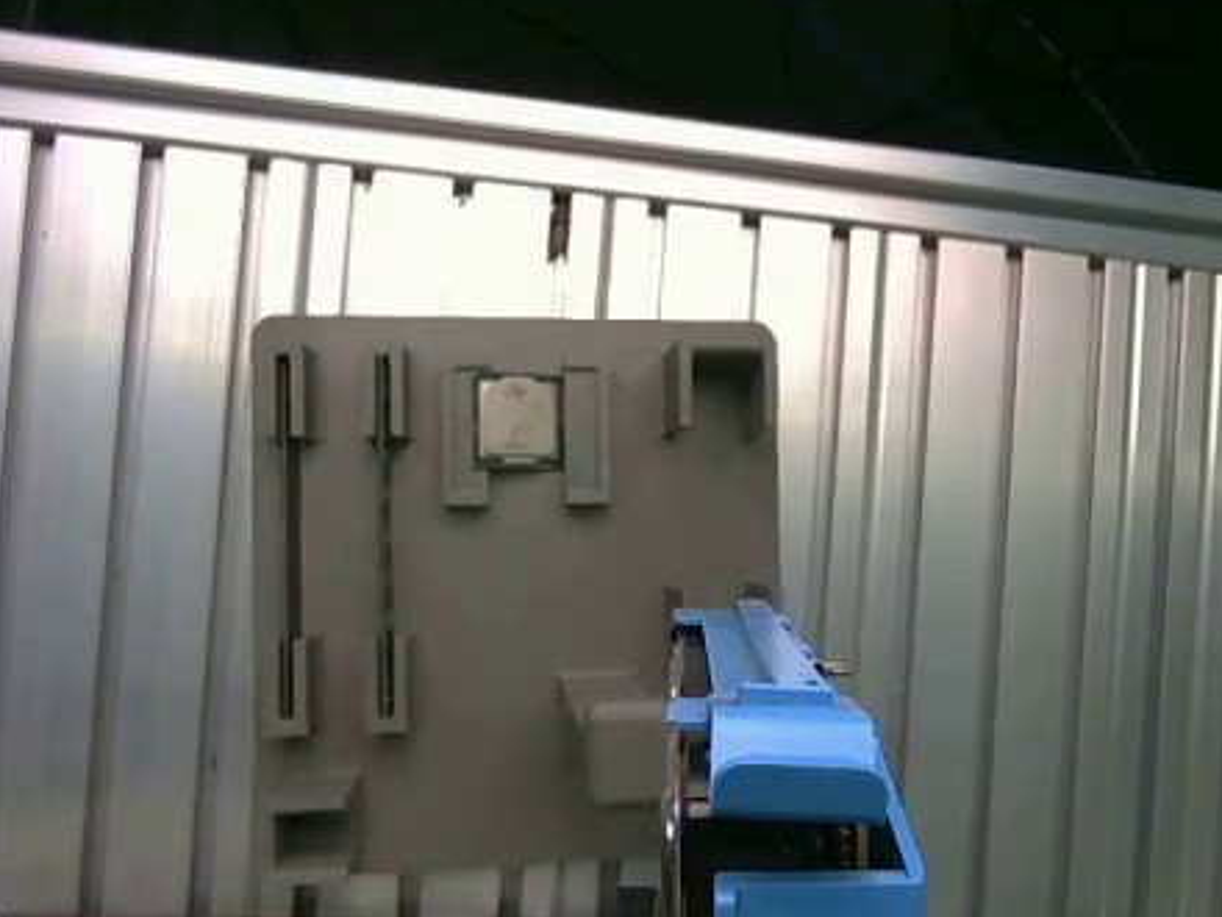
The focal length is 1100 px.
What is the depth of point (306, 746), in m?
0.418
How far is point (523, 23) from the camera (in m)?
1.272
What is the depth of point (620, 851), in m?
0.443
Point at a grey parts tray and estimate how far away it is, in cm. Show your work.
Position in the image: (492, 498)
Opposite edges: (514, 322), (518, 864)
Span in the image = √((518 − 514)² + (864 − 322)²) = 542 px
Actual span ≈ 21.6 cm
Distance = focal length × actual span ÷ span in the image = 1100 × 21.6 ÷ 542 = 43.8 cm
